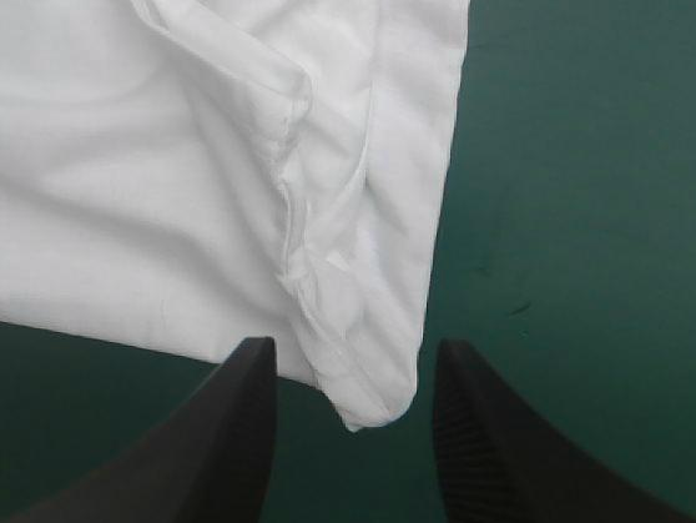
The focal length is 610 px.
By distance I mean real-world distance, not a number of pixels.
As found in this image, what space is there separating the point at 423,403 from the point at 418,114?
0.392 ft

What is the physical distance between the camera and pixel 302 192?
0.22 metres

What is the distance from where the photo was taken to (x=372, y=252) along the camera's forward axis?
9.52 inches

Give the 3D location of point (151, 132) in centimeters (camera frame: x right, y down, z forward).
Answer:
(-7.5, -4.9, 23.5)

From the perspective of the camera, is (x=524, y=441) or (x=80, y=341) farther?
(x=80, y=341)

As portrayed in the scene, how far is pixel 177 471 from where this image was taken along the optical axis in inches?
3.00

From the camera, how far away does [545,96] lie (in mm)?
232

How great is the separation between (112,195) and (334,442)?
13.7 centimetres

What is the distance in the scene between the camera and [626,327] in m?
0.25

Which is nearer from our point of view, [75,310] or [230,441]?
[230,441]

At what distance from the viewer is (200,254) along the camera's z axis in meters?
0.24

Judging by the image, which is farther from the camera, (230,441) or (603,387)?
(603,387)

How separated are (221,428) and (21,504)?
248 mm

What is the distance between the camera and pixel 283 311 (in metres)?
0.25

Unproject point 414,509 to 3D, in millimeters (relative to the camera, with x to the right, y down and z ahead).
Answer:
(29, 106, 273)

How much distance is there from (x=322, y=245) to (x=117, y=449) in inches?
5.10

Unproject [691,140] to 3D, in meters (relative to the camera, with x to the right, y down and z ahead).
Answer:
(0.130, -0.046, 0.233)

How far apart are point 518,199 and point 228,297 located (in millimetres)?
122

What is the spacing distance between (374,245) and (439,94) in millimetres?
63

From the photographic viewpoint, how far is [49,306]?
0.842 ft

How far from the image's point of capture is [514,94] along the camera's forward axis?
232mm
